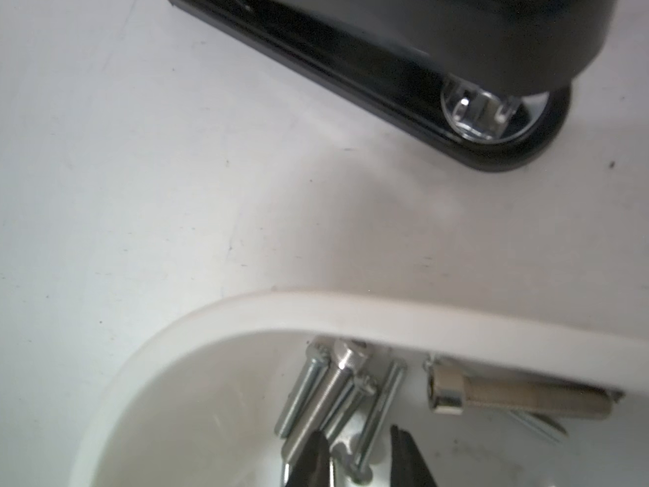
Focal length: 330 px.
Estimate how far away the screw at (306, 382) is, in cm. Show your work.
True size ≈ 3.4 cm
Edge pixels: (284, 437), (322, 346)
Size in the image = sqrt((322 - 284)^2 + (437 - 346)^2) = 99 px
Depth = focal length * true size / size in the image = 330 * 3.4 / 99 = 11.3 cm
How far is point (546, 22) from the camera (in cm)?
5.0
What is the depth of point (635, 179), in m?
0.09
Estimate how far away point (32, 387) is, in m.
0.15
